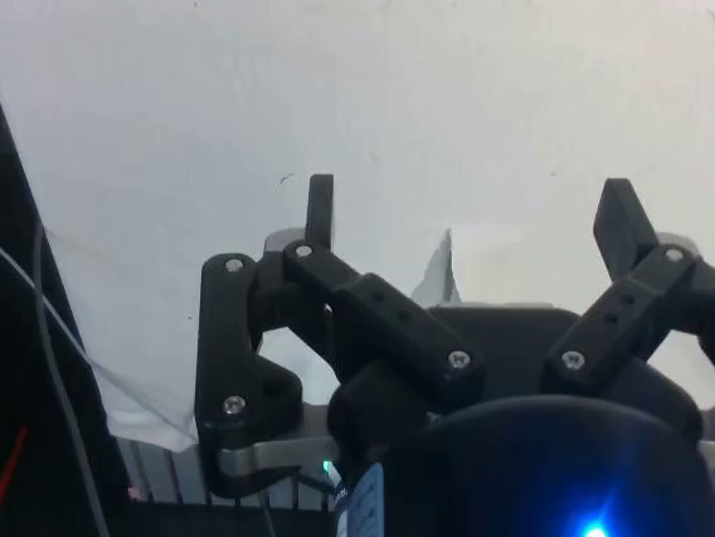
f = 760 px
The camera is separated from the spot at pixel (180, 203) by 27.3 in.
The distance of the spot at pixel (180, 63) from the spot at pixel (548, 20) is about 10.9 in.
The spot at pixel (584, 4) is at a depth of 21.6 in.
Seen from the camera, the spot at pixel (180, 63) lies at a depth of 23.6 in.
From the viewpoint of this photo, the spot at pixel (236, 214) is 27.6 in away.
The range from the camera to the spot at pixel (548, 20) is 22.0 in.
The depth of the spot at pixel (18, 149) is 26.1 in.
